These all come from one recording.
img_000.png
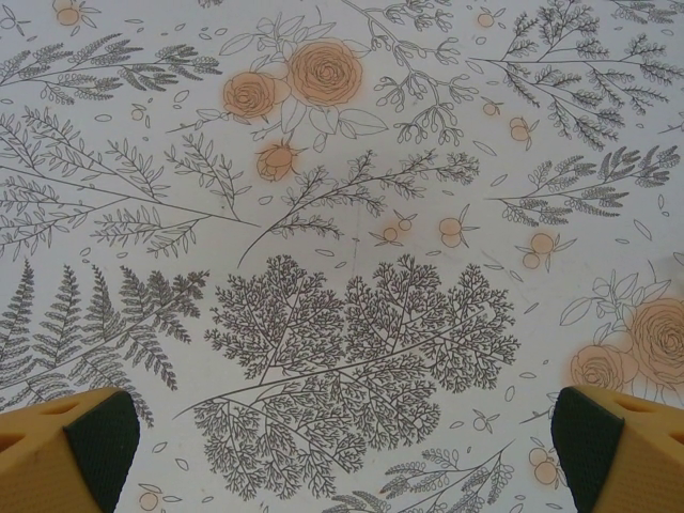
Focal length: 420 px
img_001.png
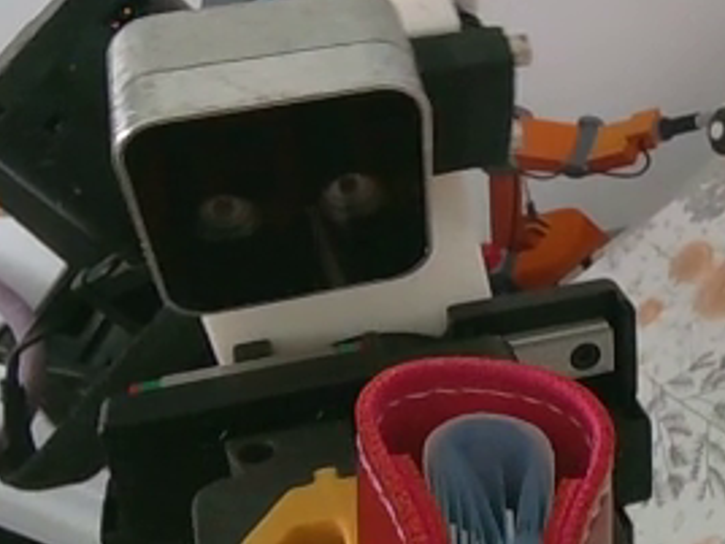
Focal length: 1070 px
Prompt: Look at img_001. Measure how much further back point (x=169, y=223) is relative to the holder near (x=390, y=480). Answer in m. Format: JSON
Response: {"estimate_m": 0.061}

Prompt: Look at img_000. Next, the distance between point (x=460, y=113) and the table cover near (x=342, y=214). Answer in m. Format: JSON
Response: {"estimate_m": 0.085}

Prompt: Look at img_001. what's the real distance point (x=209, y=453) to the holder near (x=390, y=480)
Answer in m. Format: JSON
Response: {"estimate_m": 0.095}

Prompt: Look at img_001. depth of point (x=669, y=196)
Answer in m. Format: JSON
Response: {"estimate_m": 0.742}

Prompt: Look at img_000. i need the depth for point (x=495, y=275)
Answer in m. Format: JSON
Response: {"estimate_m": 0.207}

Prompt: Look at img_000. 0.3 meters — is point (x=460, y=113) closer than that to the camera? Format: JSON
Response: {"estimate": true}

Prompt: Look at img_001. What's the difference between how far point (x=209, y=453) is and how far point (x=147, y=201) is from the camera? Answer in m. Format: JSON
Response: {"estimate_m": 0.033}

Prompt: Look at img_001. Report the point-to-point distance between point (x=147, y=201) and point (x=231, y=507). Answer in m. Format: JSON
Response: {"estimate_m": 0.049}

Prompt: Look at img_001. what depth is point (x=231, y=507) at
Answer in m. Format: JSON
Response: {"estimate_m": 0.166}

